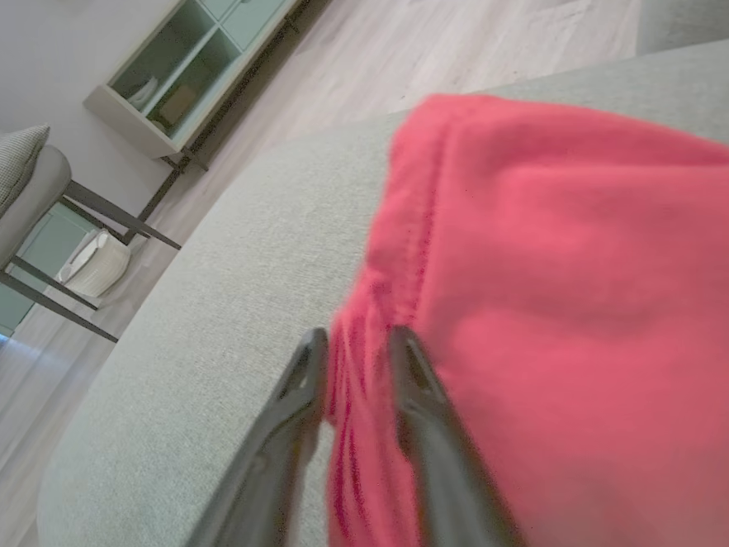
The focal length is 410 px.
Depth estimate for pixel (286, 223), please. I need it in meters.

0.324 m

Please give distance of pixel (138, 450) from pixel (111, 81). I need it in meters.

1.853 m

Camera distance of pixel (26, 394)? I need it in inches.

69.0 in

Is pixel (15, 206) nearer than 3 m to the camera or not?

yep

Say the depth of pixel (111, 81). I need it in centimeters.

164.6 cm

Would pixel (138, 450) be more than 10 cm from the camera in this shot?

yep

